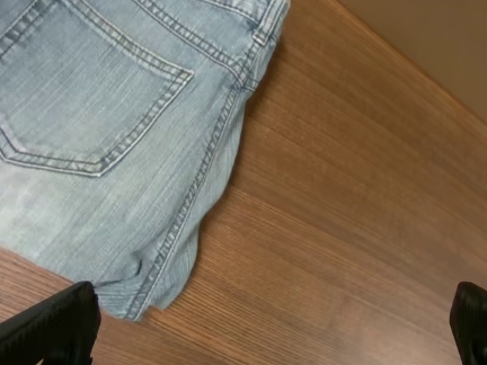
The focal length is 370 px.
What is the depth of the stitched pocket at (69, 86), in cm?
27.8
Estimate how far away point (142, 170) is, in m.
0.270
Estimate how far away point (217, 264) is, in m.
0.323
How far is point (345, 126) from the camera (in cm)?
39.5
